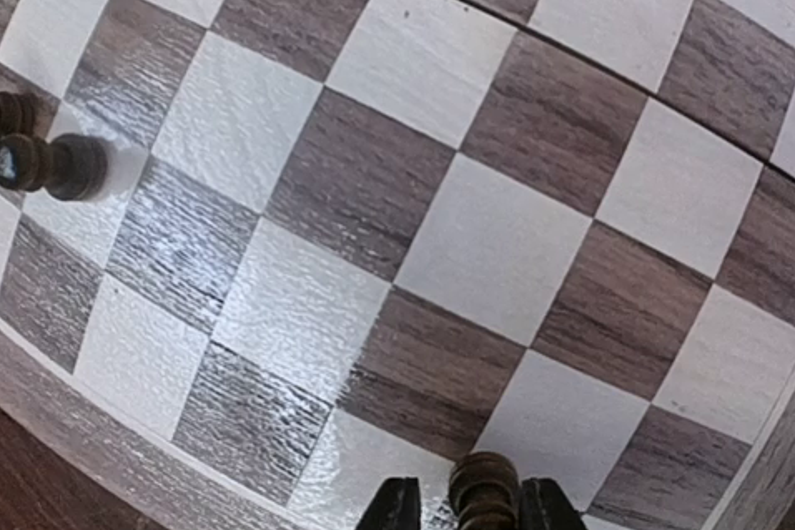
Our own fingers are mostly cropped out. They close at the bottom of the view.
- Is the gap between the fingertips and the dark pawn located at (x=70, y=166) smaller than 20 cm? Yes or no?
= yes
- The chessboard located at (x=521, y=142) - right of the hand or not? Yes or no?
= yes
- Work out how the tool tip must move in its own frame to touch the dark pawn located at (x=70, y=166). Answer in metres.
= left 0.085 / up 0.054 / forward 0.032
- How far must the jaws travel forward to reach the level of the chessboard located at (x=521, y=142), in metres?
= 0.045
